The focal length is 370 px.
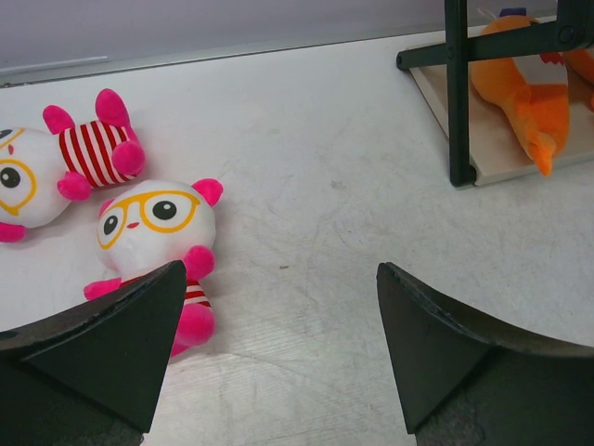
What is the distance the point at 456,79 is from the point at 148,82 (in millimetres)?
426

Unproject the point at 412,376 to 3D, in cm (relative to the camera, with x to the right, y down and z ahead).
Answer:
(3.4, 4.3, 10.5)

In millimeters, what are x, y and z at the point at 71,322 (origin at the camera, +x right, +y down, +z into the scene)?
(-52, 22, 83)

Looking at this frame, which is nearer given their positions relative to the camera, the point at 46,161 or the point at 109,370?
the point at 109,370

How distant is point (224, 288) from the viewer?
1.344 feet

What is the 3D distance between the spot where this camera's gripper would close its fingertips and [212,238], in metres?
0.242

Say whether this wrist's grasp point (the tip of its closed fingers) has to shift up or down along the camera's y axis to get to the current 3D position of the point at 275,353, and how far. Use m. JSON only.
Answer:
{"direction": "down", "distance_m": 0.115}

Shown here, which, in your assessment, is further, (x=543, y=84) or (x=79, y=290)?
(x=543, y=84)

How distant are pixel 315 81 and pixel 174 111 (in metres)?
0.213

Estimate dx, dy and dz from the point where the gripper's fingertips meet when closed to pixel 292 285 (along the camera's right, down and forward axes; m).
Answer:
(0.002, 0.049, 0.264)

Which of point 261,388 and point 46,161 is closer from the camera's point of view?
point 261,388

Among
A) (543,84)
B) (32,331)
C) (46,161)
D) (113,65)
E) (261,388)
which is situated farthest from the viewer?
(113,65)

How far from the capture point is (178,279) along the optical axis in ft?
0.457

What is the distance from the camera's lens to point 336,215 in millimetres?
453

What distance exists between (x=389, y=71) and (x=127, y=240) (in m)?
0.453

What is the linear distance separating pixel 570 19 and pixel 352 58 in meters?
0.335

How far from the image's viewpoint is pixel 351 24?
1.959 ft

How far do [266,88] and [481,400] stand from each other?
0.535 metres

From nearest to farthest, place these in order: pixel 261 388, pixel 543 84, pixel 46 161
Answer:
pixel 261 388, pixel 46 161, pixel 543 84

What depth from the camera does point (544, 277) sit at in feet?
1.393

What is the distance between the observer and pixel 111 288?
353mm

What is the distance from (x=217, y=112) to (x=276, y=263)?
0.791ft

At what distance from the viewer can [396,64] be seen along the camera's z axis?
1.863 feet

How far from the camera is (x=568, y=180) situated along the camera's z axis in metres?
0.483

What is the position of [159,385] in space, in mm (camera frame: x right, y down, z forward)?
(-45, 52, 119)

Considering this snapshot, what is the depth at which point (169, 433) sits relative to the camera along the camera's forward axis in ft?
1.139

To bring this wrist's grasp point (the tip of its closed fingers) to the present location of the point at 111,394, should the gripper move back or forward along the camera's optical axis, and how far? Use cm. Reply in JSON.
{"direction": "back", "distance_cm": 6.0}
